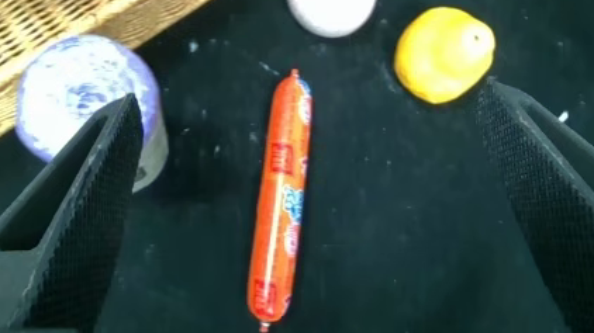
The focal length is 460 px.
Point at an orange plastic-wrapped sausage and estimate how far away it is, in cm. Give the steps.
Location: (279, 208)
Endpoints: (260, 199), (302, 204)
Apparent size = sqrt((302 - 260)^2 + (204 - 199)^2) = 42 px
Actual size ≈ 2.8 cm
Distance from the camera = focal length * actual size / apparent size = 460 * 2.8 / 42 = 30.7 cm
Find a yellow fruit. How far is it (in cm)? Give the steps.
Location: (445, 44)
Endpoints: (408, 88), (477, 20)
Apparent size = sqrt((477 - 408)^2 + (88 - 20)^2) = 97 px
Actual size ≈ 7.0 cm
Distance from the camera = focal length * actual size / apparent size = 460 * 7.0 / 97 = 33.2 cm
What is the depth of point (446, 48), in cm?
31.9
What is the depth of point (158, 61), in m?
0.33
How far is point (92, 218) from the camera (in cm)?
9.2
